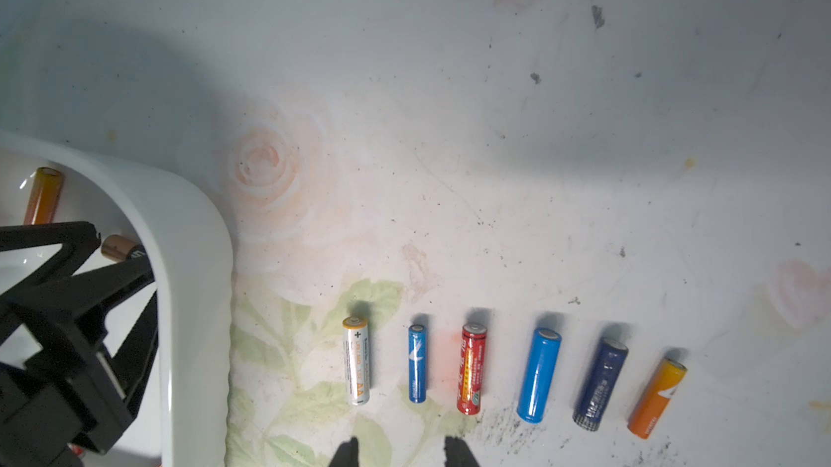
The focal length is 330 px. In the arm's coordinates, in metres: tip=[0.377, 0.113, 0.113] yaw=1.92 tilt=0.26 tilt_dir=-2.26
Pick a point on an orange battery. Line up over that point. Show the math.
Orange battery: at (672, 371)
Where the gripper would land: (417, 312)
Error right in the image ≈ 0.132 m
Error up in the image ≈ -0.019 m
Image right, in the arm's axes = (cos(yaw), sin(yaw)) = (cos(1.92), sin(1.92)) = (-0.342, 0.940)
Image up, in the arm's axes = (-sin(yaw), cos(yaw)) = (-0.940, -0.342)
Move = error right × image right + error up × image up = 0.132 × (-0.342, 0.940) + (-0.019) × (-0.940, -0.342) = (-0.027, 0.131) m
Target = tip + move = (0.377, 0.113) + (-0.027, 0.131) = (0.350, 0.244) m
Distance to move = √((-0.027)² + 0.131²) = 0.134 m
Lined up before the move (within 0.02 m)? 0.134 ≥ 0.02, so no
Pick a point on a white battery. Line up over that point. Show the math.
White battery: at (354, 325)
Where the gripper would land: (417, 312)
Error right in the image ≈ -0.035 m
Error up in the image ≈ -0.005 m
Image right, in the arm's axes = (cos(yaw), sin(yaw)) = (cos(1.92), sin(1.92)) = (-0.342, 0.940)
Image up, in the arm's axes = (-sin(yaw), cos(yaw)) = (-0.940, -0.342)
Move = error right × image right + error up × image up = -0.035 × (-0.342, 0.940) + (-0.005) × (-0.940, -0.342) = (0.017, -0.031) m
Target = tip + move = (0.377, 0.113) + (0.017, -0.031) = (0.394, 0.082) m
Distance to move = √(0.017² + (-0.031)²) = 0.035 m
Lined up before the move (within 0.02 m)? 0.035 ≥ 0.02, so no
